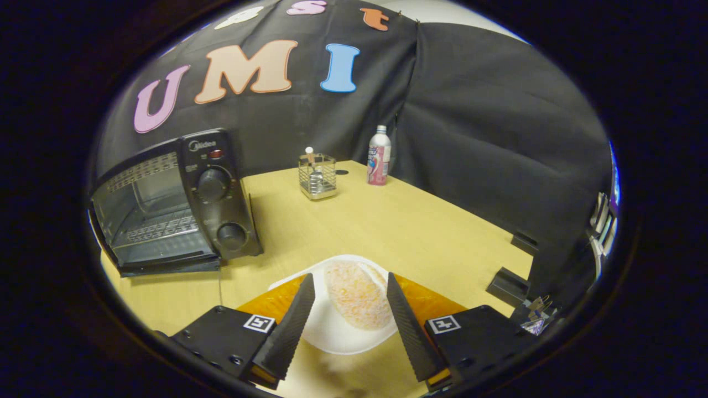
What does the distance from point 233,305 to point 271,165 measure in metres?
0.59

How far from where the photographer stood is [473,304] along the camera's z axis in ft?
0.52

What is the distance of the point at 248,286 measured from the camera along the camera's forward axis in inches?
7.08

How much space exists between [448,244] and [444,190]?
21.68 inches

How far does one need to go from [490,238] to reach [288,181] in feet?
1.98

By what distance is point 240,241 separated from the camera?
0.19m

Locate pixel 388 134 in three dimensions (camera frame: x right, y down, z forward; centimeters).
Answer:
(15.7, -42.2, 85.5)

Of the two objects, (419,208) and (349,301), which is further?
(419,208)

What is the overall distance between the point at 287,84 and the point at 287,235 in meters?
0.60

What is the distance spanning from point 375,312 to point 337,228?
200 mm

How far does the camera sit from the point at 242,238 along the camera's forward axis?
193mm

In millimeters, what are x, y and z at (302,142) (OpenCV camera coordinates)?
(-212, -283, 638)

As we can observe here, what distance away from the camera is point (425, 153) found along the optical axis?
2.581 ft

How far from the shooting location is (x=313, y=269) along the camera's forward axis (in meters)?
0.22

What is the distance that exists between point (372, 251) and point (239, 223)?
19.5 centimetres

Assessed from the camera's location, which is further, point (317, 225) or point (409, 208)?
point (409, 208)

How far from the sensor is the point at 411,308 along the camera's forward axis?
86mm

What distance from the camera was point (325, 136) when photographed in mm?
678

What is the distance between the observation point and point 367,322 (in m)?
0.15

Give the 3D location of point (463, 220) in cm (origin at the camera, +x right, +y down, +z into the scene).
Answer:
(25.1, 4.0, 37.7)

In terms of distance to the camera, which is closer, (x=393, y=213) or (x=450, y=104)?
(x=393, y=213)

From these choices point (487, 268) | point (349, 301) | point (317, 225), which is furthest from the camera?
point (317, 225)

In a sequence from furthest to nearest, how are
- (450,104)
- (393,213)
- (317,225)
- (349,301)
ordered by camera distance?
(450,104) > (393,213) > (317,225) > (349,301)
